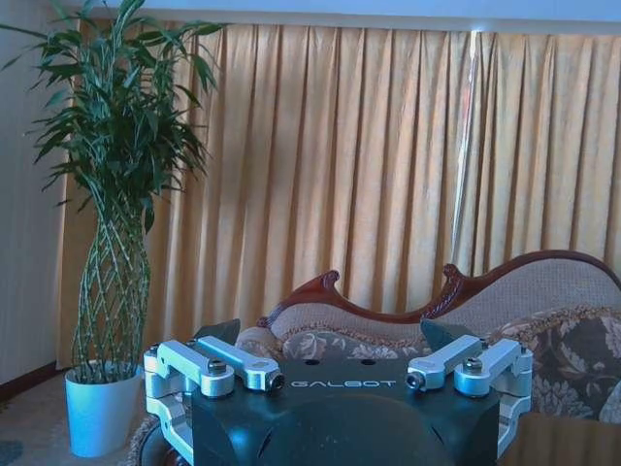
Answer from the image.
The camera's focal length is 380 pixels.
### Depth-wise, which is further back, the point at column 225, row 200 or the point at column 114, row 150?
The point at column 225, row 200.

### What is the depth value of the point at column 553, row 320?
152cm.

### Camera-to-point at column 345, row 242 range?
238cm.

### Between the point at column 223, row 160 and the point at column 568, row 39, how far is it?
223cm.

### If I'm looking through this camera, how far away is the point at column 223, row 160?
244cm.

